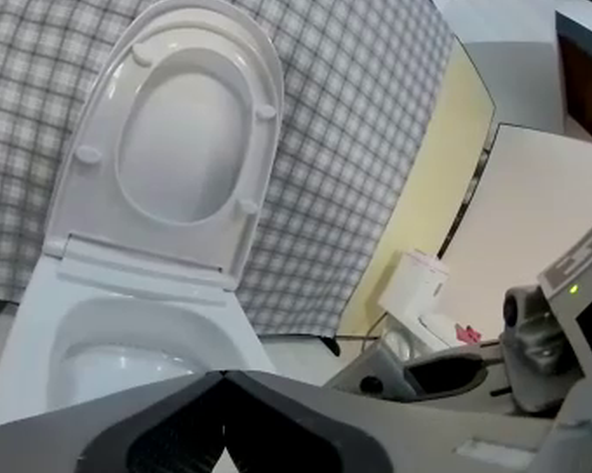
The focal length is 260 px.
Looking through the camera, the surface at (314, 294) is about 120 cm away.
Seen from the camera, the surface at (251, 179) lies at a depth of 49 cm.
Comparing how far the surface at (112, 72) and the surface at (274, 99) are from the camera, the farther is the surface at (274, 99).
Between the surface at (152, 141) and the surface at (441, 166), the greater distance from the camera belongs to the surface at (441, 166).
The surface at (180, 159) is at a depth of 45 cm.
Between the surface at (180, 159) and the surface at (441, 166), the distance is 140 cm.
